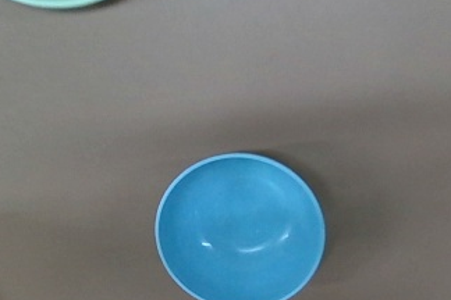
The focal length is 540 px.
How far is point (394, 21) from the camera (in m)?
0.42
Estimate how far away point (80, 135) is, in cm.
45.4
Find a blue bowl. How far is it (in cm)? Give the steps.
Position in the image: (240, 229)
Opposite edges: (160, 259), (319, 206)
Apparent size = √((319 - 160)² + (259 - 206)²) = 168 px
Actual size ≈ 13.5 cm
Distance = focal length · actual size / apparent size = 540 · 13.5 / 168 = 43.4 cm
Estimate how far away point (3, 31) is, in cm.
42.5
